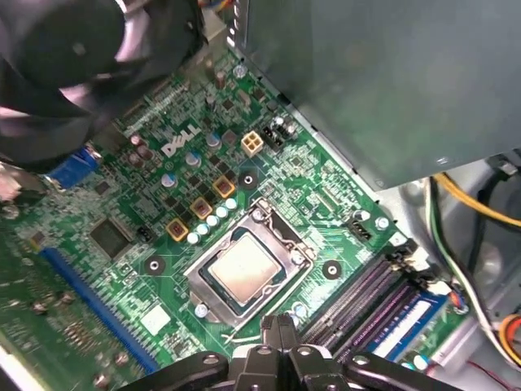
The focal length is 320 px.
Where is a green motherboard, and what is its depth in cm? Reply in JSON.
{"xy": [133, 227], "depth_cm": 19.1}
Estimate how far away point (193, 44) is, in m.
0.145
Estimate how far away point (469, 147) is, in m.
0.124
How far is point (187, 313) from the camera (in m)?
0.188
